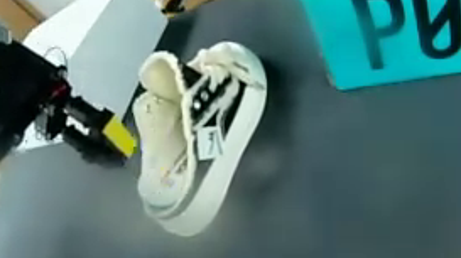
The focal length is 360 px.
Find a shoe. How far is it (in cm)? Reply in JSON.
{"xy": [198, 112], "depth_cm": 37.5}
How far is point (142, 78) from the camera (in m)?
0.384
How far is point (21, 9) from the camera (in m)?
1.549
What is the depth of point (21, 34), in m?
1.541
